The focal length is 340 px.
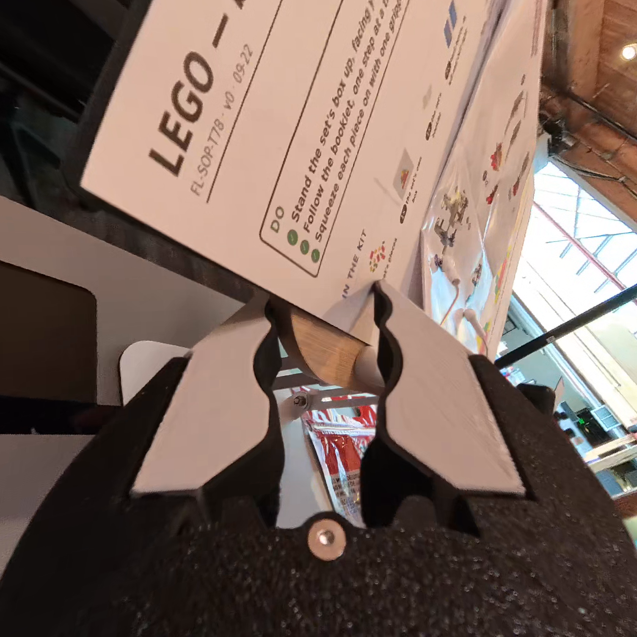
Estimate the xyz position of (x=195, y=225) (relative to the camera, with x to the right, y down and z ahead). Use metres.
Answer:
(-0.027, -0.021, 0.077)

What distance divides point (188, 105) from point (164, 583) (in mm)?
84

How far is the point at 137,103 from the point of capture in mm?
65

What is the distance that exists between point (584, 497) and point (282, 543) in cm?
5.3

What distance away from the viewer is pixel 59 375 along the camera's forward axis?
0.711 feet

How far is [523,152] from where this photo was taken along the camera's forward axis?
1.048 ft

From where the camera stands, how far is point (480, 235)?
0.841ft

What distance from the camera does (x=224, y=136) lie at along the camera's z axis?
7.9 cm

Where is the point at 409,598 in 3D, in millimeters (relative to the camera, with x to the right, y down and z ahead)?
(12, 37, 44)

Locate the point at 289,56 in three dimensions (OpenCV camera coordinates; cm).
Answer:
(-0.7, -6.8, 9.0)

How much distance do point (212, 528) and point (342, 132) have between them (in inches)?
4.50

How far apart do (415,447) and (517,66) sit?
29.7 centimetres

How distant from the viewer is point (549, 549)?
0.169 ft

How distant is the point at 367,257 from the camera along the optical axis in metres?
0.135

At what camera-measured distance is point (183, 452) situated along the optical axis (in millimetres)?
69

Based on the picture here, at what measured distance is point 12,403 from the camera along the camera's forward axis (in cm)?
19.1

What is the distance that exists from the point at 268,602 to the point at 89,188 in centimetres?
7.0
